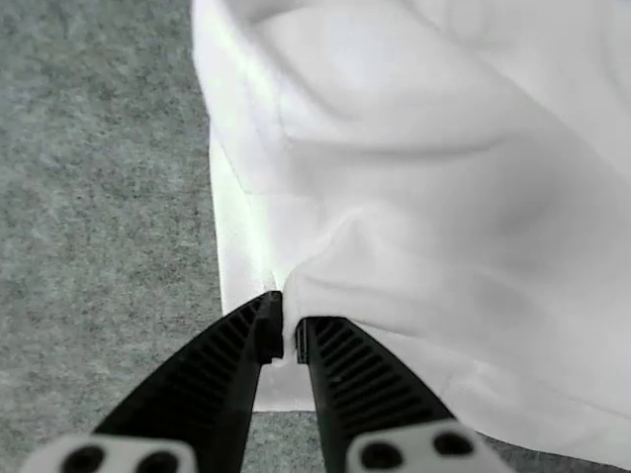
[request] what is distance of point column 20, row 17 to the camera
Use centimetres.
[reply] 11.3 cm.
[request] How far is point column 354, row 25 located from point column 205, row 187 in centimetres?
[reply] 6.0 cm.
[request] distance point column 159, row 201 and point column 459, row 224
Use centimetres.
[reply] 8.8 cm.
